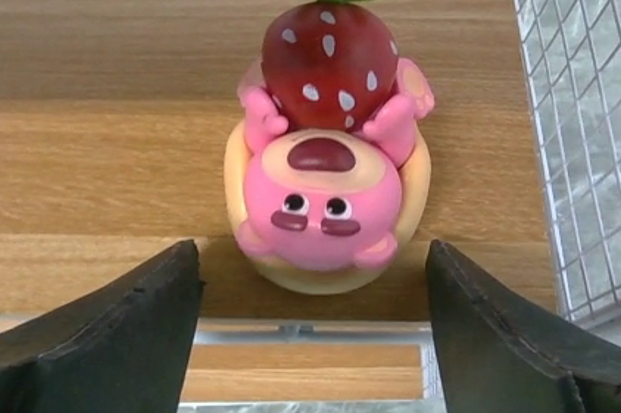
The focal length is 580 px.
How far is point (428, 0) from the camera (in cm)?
19.1
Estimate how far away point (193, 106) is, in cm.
17.5
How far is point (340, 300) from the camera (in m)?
0.15
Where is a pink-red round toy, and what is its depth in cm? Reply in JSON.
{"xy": [328, 165], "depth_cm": 12.5}
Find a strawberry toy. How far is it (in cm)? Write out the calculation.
Location: (328, 49)
Edge pixels: (264, 37), (392, 37)
Apparent span = 392 − 264 = 128 px
Actual span ≈ 2.8 cm
Depth = focal length × actual span ÷ apparent span = 580 × 2.8 ÷ 128 = 12.7 cm
